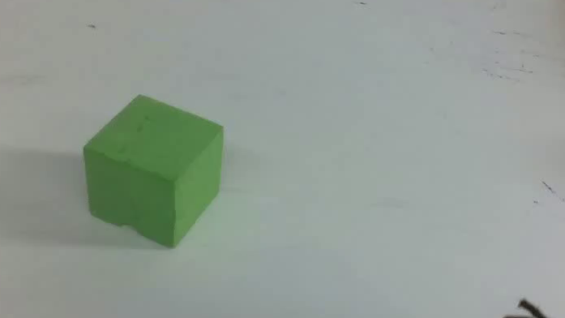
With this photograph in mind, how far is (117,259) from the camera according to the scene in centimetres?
25.0

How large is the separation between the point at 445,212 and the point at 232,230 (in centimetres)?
8.7

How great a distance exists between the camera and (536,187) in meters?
0.310

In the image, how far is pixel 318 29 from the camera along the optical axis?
1.239ft

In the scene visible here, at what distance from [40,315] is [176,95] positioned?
122mm

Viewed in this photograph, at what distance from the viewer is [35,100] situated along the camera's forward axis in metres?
0.304

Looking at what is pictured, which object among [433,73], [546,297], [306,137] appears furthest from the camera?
[433,73]

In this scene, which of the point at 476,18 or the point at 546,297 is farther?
the point at 476,18

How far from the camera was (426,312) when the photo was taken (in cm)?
25.1

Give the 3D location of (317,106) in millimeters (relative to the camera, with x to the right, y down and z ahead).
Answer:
(16, -24, 329)

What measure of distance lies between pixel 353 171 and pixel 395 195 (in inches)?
0.81

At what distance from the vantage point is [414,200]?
0.960 feet

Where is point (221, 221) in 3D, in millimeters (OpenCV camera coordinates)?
(-22, 23, 270)

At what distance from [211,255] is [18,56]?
13.5 cm

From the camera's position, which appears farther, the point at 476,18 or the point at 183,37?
the point at 476,18

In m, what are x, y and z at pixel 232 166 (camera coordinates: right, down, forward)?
(-0.020, 0.003, 0.292)

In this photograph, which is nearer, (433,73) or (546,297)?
(546,297)

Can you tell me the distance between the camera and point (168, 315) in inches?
9.31

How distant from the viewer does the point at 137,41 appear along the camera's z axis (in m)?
0.346

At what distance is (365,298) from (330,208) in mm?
43

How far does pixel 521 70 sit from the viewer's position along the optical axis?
381 mm

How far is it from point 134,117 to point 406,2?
8.52 inches

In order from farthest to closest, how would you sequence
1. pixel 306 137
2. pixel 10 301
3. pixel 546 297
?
1. pixel 306 137
2. pixel 546 297
3. pixel 10 301
